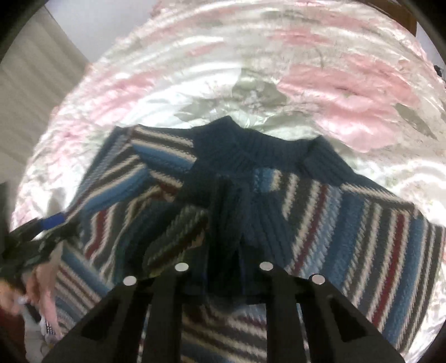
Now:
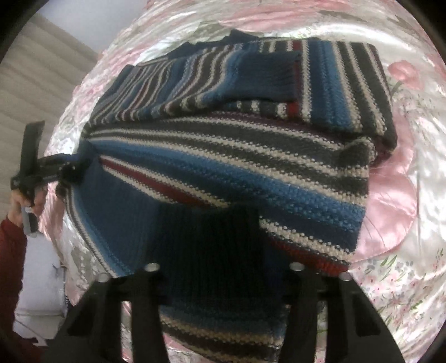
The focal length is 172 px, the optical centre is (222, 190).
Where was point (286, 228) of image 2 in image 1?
out of view
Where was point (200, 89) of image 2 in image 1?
hidden
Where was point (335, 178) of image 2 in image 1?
out of view
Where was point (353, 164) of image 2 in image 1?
out of view
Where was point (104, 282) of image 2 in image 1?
on the gripper
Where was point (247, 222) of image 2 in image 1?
out of view
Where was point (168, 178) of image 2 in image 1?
out of view
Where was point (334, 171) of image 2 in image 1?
out of view
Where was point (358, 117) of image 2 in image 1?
out of view
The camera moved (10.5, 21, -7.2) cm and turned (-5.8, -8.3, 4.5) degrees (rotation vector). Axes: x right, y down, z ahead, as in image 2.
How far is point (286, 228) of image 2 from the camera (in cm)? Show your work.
Match in image 1: out of view, so can't triangulate
Depth ≈ 11.5 cm
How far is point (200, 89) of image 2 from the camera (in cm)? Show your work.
Match in image 1: hidden, so can't triangulate
Depth ≈ 19.2 cm
